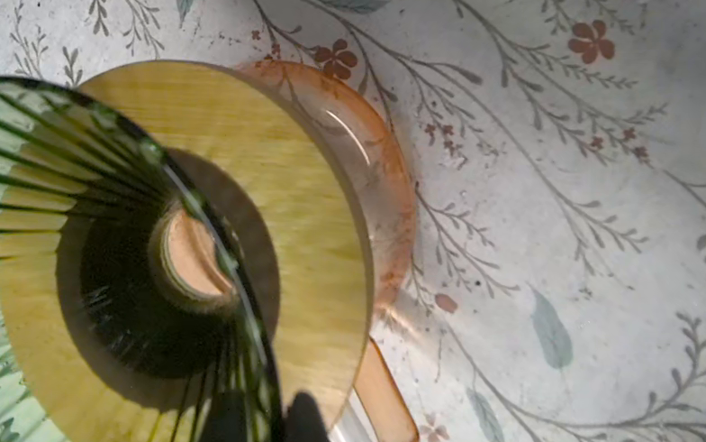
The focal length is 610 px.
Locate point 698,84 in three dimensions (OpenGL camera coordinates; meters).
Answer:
(0.110, 0.043, -0.210)

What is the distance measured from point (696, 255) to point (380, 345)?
0.110 meters

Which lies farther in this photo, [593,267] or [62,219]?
[593,267]

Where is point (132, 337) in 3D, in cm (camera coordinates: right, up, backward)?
(-5.6, -2.6, -15.4)

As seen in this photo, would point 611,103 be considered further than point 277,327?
Yes

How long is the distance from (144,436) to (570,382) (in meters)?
0.152

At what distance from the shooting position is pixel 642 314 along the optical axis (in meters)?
0.229

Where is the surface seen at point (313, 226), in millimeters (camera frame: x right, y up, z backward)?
(-10, 0, -139)

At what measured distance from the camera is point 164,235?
0.159 meters

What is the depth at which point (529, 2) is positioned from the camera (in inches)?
8.37

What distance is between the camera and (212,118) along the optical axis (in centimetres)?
13.8

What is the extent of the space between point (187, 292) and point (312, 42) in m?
0.110

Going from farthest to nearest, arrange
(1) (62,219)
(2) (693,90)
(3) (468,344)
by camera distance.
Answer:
1. (3) (468,344)
2. (2) (693,90)
3. (1) (62,219)

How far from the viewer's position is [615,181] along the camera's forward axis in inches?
8.71

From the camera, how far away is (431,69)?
0.223 m

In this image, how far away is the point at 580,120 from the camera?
8.61 inches

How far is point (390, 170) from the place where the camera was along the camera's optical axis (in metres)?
0.231

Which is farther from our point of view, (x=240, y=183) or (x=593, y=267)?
(x=593, y=267)

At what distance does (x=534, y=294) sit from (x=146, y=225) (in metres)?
0.141

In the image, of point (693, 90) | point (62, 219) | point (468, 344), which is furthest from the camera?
point (468, 344)

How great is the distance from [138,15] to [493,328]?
180 mm

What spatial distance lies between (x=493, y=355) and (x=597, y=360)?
0.111 feet

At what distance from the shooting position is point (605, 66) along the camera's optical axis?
213 mm
